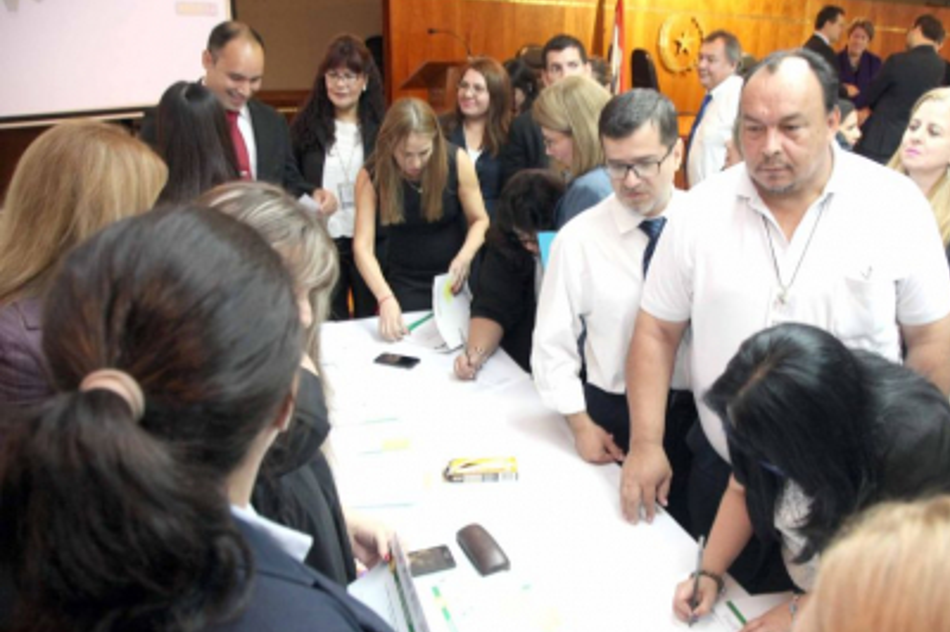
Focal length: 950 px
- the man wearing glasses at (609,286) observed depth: 1.87 m.
